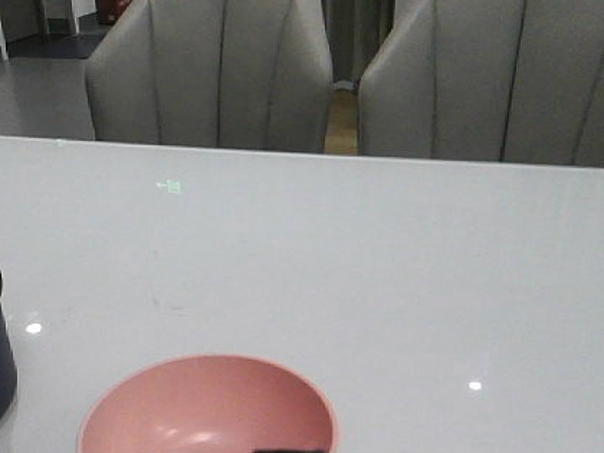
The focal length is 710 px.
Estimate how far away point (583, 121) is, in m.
1.114
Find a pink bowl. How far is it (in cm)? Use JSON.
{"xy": [226, 406], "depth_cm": 42.5}
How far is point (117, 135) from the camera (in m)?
1.371
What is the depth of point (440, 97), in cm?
118.7
